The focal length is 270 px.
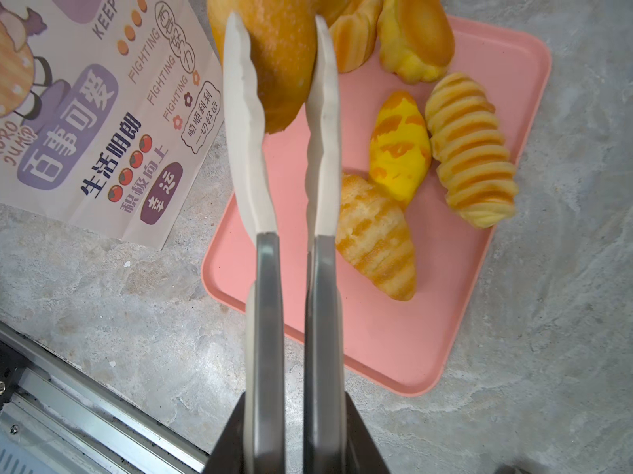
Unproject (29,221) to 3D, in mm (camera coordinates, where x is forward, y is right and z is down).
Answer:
(332, -390, -21)

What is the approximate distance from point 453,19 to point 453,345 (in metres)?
0.340

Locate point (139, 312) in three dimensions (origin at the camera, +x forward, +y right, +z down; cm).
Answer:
(29.9, -21.4, 8.5)

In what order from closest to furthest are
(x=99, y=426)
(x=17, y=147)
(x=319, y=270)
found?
1. (x=319, y=270)
2. (x=17, y=147)
3. (x=99, y=426)

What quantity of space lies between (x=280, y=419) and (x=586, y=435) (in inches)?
13.52

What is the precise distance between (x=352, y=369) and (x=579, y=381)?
21.0cm

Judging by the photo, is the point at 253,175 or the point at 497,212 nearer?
the point at 253,175

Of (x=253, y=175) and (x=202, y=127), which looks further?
(x=202, y=127)

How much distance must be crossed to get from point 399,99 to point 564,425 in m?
0.330

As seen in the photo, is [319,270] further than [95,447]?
No

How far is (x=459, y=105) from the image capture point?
0.268 metres

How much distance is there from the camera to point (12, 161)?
15.7 centimetres

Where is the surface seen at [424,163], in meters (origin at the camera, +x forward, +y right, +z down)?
(0.279, 0.105, -0.066)

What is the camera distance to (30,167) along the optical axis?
16.7 centimetres

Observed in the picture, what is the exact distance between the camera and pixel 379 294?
0.284 metres

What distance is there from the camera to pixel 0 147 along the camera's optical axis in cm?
15.0

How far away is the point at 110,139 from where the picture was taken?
207 mm

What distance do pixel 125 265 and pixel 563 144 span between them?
1.673ft

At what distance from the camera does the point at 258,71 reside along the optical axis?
3.90 inches

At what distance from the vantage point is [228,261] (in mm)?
301

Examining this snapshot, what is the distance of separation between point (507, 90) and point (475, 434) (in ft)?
1.104

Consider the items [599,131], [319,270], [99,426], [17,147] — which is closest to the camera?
[319,270]

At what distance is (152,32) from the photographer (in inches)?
8.30
